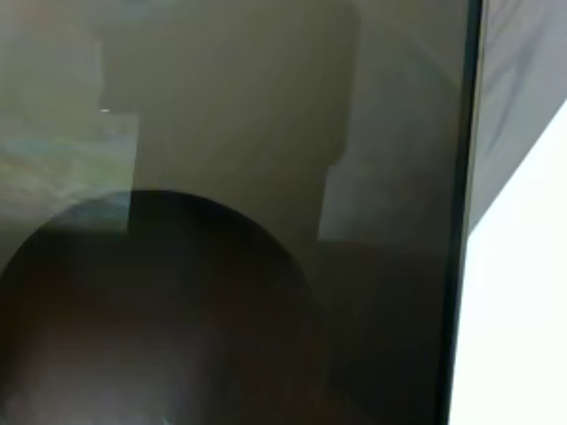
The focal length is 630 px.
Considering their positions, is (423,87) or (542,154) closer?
(423,87)

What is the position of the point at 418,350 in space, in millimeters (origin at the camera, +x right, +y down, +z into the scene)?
(18, 19, 87)

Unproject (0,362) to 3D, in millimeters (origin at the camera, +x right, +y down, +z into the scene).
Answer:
(-40, 21, 81)

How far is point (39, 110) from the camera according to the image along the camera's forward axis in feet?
0.248

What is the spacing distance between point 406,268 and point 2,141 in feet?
0.179

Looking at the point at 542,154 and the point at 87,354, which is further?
the point at 542,154

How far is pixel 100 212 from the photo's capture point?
0.079 meters

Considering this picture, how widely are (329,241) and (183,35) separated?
1.24 inches

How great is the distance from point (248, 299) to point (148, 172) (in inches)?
0.85

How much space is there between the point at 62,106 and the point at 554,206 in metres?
0.500

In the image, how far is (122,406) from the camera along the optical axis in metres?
0.084

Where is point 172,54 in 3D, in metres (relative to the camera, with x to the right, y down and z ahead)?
(-0.014, -0.019, 0.076)

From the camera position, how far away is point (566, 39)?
40.6 centimetres

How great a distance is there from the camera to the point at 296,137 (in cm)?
8.0

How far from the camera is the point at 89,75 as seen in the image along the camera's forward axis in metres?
0.076

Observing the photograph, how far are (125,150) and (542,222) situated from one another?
1.649 feet

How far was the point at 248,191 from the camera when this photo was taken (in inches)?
3.18

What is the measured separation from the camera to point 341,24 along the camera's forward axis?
77 mm

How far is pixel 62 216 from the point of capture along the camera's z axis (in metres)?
0.079

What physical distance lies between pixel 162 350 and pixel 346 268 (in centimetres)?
2.7
